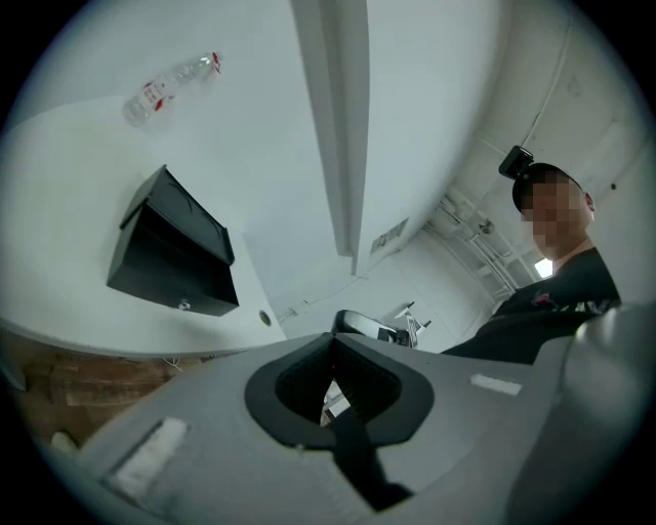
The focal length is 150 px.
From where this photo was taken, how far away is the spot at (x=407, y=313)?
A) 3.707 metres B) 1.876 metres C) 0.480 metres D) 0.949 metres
B)
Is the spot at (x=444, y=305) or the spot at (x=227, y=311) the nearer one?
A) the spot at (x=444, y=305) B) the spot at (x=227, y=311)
B)
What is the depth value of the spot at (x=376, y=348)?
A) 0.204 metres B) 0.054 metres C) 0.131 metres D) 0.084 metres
D)
